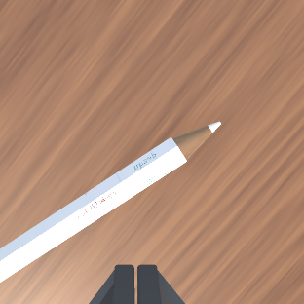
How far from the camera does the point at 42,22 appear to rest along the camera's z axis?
5.69 inches

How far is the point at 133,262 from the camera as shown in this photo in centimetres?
16.7

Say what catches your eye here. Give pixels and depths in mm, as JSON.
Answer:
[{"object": "pencil", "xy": [73, 217], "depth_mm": 151}]

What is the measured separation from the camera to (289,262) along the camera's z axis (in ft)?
0.569

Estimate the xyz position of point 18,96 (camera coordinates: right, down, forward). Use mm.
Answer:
(-46, -19, 149)

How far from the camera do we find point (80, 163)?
0.514ft

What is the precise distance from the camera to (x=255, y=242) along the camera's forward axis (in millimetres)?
170

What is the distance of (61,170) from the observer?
15.6 centimetres

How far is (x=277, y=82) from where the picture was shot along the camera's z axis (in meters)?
0.157

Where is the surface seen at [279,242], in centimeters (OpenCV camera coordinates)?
(4.8, 3.4, 17.1)

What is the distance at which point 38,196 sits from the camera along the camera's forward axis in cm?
15.8
